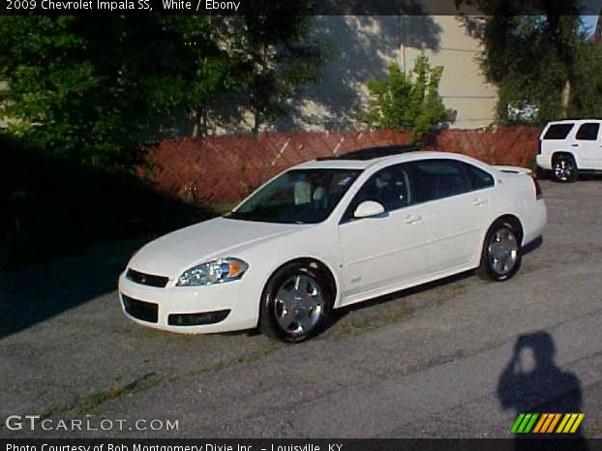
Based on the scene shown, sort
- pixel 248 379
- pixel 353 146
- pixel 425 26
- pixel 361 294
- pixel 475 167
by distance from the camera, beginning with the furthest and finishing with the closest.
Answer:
1. pixel 425 26
2. pixel 353 146
3. pixel 475 167
4. pixel 361 294
5. pixel 248 379

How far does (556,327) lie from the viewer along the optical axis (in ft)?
21.1

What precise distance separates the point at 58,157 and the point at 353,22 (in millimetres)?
12384

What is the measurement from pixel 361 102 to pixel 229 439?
62.4ft

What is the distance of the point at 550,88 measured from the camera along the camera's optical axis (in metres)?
24.8

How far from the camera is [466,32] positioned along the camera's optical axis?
26337 mm

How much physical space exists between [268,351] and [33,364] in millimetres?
1920

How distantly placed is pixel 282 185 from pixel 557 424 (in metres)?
3.92

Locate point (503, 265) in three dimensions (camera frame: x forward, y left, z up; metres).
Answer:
(8.15, -2.19, -0.43)

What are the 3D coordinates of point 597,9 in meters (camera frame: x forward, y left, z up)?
(27.99, -10.99, 8.02)

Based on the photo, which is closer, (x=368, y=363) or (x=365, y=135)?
(x=368, y=363)

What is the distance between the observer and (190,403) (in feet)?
16.8

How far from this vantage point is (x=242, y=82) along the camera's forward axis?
17.8 metres

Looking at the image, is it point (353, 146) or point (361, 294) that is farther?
point (353, 146)

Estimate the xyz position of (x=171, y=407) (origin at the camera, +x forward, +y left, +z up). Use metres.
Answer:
(5.03, 0.86, -1.22)

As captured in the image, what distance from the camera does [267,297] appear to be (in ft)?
20.0

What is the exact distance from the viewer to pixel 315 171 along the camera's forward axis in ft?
24.9

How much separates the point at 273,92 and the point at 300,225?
43.3 feet

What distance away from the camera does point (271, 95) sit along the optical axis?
1938cm

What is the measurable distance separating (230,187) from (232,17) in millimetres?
4448

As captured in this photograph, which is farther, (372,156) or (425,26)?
(425,26)

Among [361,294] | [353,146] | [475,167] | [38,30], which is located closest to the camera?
[361,294]

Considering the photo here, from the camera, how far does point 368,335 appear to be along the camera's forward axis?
644 centimetres
